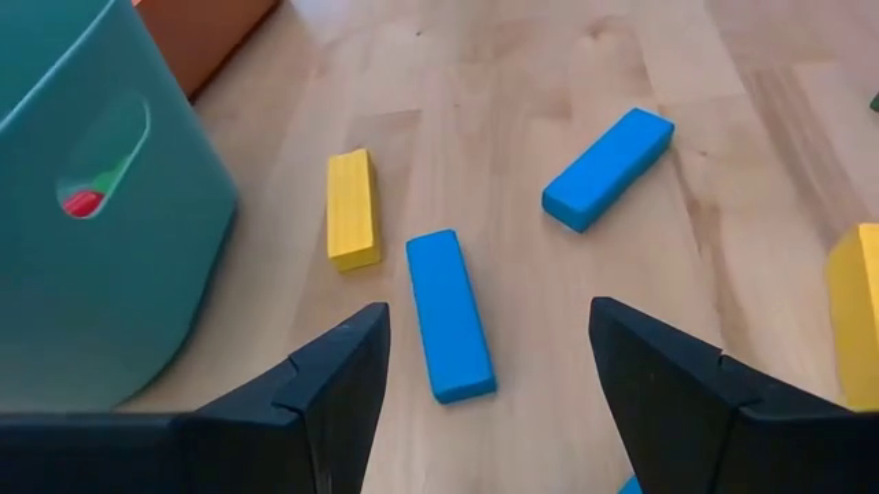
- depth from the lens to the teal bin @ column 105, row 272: 16.8 cm
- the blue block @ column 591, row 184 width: 2.6 cm
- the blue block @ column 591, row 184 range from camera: 20.9 cm
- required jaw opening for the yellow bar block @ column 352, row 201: 2.6 cm
